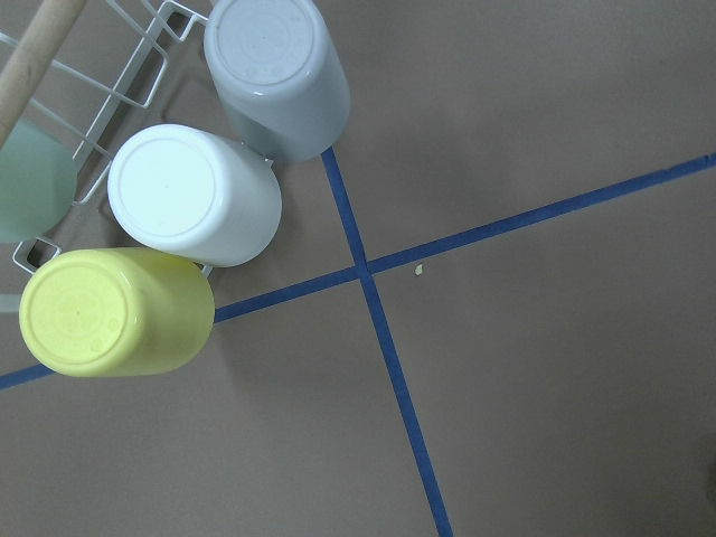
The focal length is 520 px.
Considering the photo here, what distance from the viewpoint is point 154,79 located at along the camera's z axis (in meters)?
0.400

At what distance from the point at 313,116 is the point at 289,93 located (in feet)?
0.094

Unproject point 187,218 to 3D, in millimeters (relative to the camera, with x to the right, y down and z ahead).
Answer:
(-77, -24, 234)

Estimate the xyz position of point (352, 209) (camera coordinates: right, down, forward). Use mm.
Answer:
(-4, -46, 390)

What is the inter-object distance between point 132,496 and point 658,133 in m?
0.472

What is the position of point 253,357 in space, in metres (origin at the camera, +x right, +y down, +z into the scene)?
(-0.078, 0.064, 0.387)

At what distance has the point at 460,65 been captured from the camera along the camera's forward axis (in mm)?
393

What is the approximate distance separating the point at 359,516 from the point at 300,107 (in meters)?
0.285

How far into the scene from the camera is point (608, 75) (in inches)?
15.28

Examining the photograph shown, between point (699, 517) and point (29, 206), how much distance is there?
1.585 feet

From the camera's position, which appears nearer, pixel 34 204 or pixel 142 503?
pixel 34 204

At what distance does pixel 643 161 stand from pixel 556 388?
179mm

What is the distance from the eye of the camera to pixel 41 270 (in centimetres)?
23.3

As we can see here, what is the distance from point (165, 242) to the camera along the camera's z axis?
236 mm

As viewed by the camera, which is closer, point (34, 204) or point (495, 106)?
point (34, 204)

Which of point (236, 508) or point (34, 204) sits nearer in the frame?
point (34, 204)

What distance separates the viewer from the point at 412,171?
39.0 cm

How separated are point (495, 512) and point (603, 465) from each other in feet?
0.277

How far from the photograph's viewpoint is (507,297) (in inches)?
15.01

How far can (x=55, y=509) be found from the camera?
1.265 feet

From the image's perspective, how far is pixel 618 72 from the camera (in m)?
0.388
